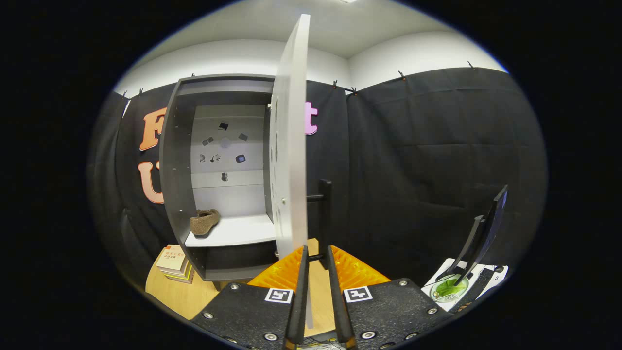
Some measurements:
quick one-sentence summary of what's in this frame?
A fisheye view from a gripper with orange fingers at the edge of an open cabinet door, with a brown shoe on a white shelf inside and black curtains behind.
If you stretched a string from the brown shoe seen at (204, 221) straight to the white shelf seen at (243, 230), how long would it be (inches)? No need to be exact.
6 inches
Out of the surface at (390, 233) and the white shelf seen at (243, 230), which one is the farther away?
the surface at (390, 233)
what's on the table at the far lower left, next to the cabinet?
A stack of books
